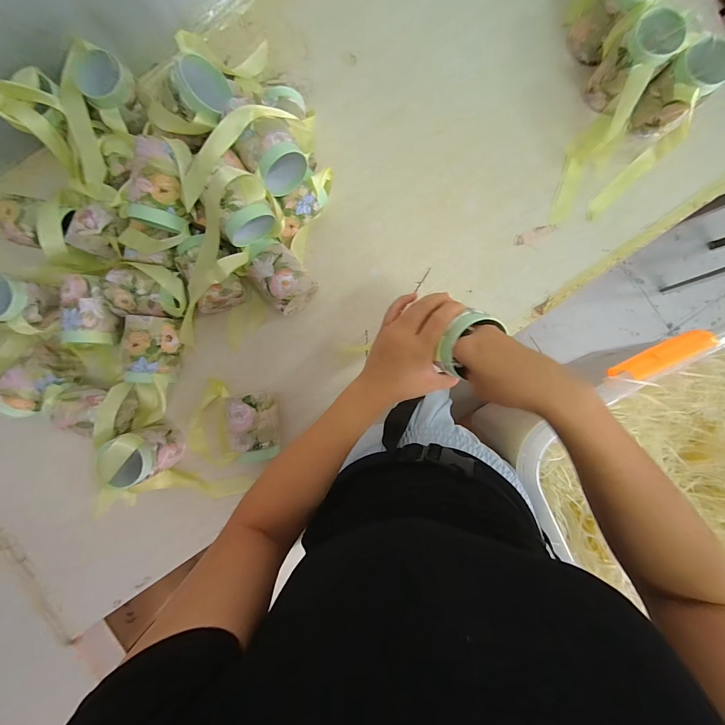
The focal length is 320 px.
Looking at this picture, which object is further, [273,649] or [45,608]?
[45,608]

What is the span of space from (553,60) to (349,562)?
2.534ft

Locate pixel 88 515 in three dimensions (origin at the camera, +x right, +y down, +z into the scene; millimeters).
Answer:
(-454, 253, 535)

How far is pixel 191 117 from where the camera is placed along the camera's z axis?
39.8 cm

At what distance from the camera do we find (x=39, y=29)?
43.6cm

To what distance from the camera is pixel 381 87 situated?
533 mm

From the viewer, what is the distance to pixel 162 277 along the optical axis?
452mm

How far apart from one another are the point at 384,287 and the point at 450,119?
0.965 feet

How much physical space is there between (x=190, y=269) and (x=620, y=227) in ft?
2.205

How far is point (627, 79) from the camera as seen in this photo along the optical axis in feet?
1.490

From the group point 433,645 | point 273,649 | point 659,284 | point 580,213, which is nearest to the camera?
point 273,649

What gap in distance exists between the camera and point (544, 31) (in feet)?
1.692

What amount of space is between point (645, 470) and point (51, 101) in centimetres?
78.3

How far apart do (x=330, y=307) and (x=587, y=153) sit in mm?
476

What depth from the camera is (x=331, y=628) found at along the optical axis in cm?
27.6

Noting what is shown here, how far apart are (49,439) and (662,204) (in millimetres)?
1065

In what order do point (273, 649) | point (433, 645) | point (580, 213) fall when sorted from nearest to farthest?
point (273, 649) → point (433, 645) → point (580, 213)

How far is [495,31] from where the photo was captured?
0.512 meters

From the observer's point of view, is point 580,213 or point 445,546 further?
point 580,213

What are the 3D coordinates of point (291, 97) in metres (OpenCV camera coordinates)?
(-0.101, -0.379, 0.463)

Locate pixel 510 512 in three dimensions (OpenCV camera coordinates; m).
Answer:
(0.143, 0.145, 0.313)

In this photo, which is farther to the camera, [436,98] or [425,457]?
[436,98]

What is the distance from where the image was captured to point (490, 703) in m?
0.261
